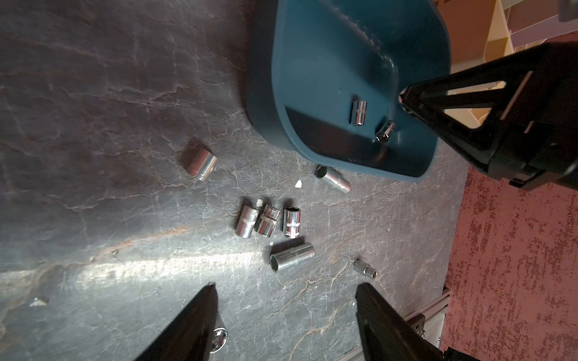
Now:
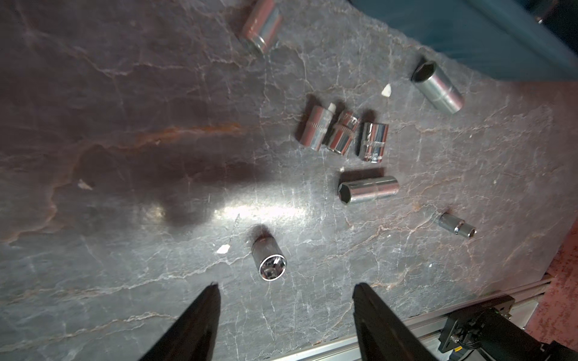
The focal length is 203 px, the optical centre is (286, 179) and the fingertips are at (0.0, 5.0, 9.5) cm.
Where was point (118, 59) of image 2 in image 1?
[86, 198]
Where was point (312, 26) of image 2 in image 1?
[241, 153]
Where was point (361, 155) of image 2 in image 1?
[284, 231]
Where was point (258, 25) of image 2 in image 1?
[200, 166]
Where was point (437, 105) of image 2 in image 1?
[335, 189]
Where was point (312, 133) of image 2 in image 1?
[243, 226]
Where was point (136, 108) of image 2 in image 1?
[98, 230]
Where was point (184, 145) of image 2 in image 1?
[138, 250]
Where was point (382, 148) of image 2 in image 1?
[298, 226]
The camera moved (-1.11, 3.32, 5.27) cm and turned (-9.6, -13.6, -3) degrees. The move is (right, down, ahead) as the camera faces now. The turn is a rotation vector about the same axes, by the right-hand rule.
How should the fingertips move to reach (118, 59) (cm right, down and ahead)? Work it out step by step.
Match in image 1: (86, 198)
Lens distortion: small, but non-square pixels can throw off triangulation
Depth by eye ≈ 9.1 cm
Right of the camera ≈ -7.6 cm
Down from the camera ≈ -5.1 cm
Offset = (right, down, depth) − fingertips = (-7.6, -5.1, 9.1) − (0.0, 5.0, 9.5) = (-7.6, -10.1, -0.4) cm
Between the fingers? no
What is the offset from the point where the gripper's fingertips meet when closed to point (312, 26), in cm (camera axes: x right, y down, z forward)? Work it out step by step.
Match in image 1: (241, 153)
Lens distortion: small
Corrected for the turn = (241, 153) rotated by (9.6, 13.6, 3) degrees = (292, 117)
Parallax in y = 117 − 26 = 91 px
Pixels from centre = 117 − 179 = -62 px
Depth = (focal length × move down − pixels from centre × move ahead) ÷ parallax = (203 × 3.32 − (-62) × 5.27) ÷ 91 = (673.96 − (-326.74)) ÷ 91 = 1000.7 ÷ 91 = 11.0 cm
Right of the camera ≈ 1.5 cm
Down from the camera ≈ -7.8 cm
Offset = (right, down, depth) − fingertips = (1.5, -7.8, 11.0) − (0.0, 5.0, 9.5) = (1.5, -12.8, 1.5) cm
Between the fingers? no
